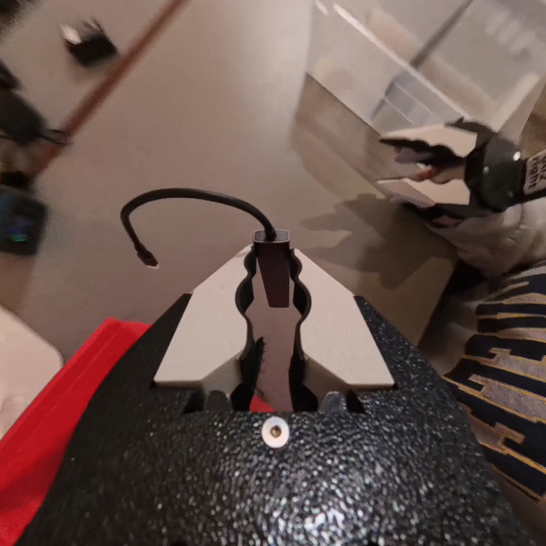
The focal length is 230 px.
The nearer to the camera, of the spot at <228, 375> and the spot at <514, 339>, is the spot at <228, 375>.
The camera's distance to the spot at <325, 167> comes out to 34.9 centimetres.
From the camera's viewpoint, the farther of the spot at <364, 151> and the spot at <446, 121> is the spot at <364, 151>.
